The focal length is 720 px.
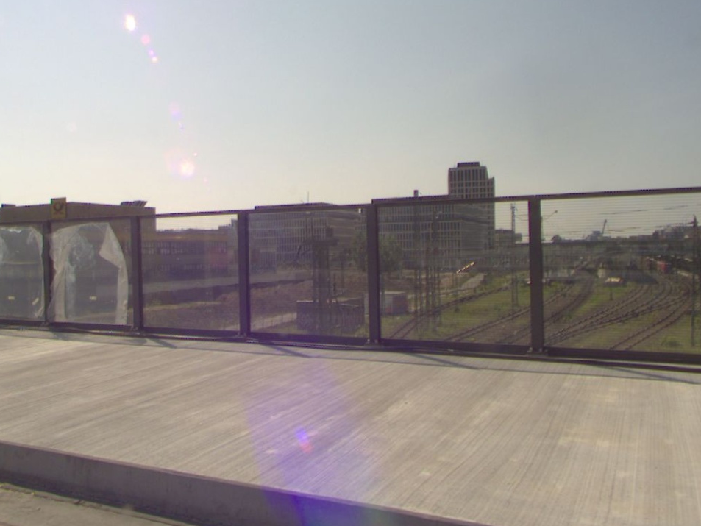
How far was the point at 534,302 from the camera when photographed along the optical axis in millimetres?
8865

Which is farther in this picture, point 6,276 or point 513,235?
point 6,276

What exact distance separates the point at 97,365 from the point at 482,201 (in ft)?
16.5

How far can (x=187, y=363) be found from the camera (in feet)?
27.6

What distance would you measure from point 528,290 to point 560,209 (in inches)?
38.5

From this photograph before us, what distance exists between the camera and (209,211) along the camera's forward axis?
35.0 feet

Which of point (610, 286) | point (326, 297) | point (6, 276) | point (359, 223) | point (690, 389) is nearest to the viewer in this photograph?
point (690, 389)

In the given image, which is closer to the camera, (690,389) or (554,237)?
(690,389)

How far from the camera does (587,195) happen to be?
345 inches

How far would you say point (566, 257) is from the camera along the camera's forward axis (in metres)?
8.81

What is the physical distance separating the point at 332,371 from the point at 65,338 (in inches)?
192

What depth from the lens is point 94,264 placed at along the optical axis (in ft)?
38.2

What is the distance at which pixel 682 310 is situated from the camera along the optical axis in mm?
8372

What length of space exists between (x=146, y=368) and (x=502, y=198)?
4656 mm

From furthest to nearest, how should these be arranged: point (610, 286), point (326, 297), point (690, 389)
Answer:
1. point (326, 297)
2. point (610, 286)
3. point (690, 389)

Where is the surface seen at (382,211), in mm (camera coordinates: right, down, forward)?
(386, -660, 9746)

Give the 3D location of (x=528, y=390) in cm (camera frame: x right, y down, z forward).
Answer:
(160, 113, 705)

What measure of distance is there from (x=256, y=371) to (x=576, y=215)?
403 centimetres

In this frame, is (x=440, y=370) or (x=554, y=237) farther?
(x=554, y=237)

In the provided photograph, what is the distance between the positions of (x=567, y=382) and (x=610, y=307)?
1594 mm

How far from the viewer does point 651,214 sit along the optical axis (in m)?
8.51

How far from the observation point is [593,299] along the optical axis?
343 inches

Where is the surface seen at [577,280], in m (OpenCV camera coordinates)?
(2.50, 0.19, 8.70)
